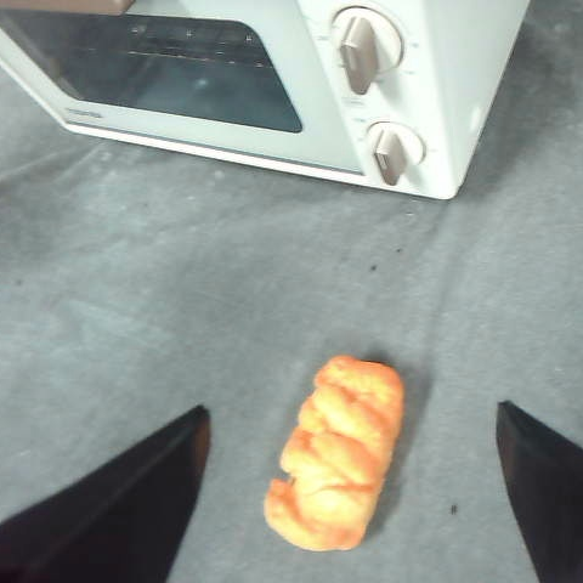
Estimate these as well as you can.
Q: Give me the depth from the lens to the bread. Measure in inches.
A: approximately 11.5 inches
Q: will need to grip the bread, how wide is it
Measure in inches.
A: approximately 2.3 inches
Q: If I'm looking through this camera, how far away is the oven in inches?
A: approximately 12.3 inches
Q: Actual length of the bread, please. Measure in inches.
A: approximately 4.1 inches
